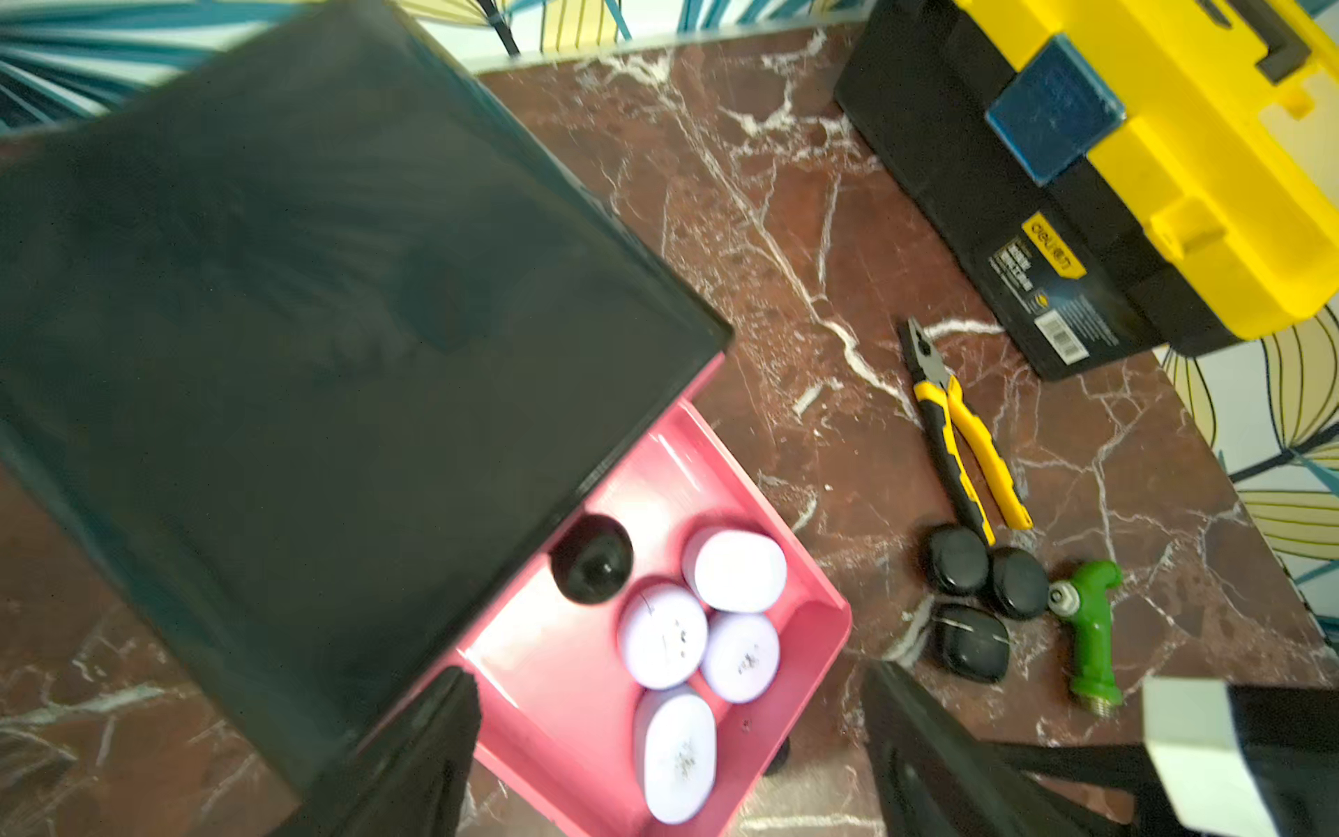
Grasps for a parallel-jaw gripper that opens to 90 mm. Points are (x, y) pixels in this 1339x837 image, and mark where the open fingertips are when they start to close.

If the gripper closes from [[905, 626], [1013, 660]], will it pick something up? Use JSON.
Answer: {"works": true}

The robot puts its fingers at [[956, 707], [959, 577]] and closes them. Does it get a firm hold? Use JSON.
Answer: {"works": false, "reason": "blocked"}

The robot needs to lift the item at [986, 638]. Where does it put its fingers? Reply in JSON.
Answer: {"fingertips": [[905, 637], [1015, 641]]}

